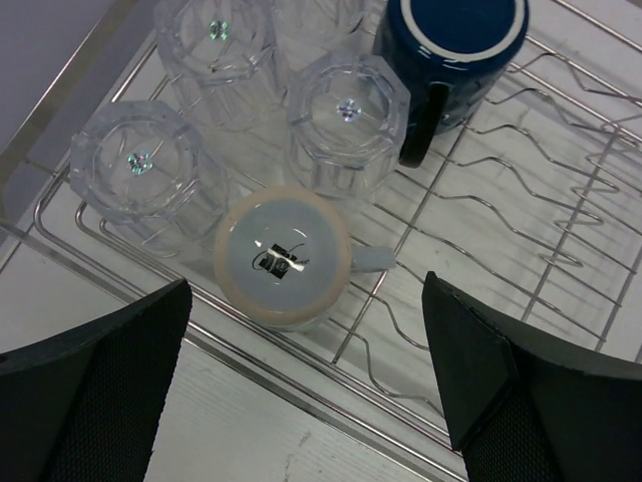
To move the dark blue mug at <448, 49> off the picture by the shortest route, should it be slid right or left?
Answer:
right
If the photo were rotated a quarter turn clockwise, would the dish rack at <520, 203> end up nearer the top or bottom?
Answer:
bottom
